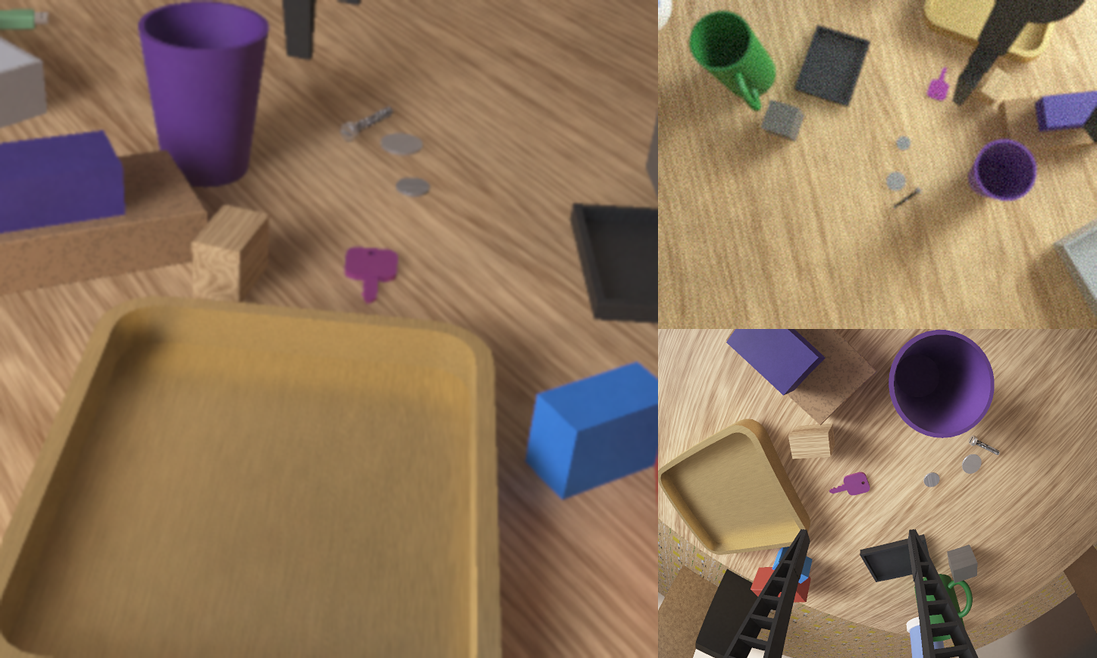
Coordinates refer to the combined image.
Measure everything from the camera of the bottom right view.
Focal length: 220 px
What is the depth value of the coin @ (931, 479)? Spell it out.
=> two hundred fifty-two millimetres
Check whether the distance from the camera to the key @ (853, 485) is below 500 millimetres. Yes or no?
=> yes
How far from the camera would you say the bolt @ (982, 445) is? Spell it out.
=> two hundred twenty-two millimetres
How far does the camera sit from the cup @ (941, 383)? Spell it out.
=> one hundred eighty-two millimetres
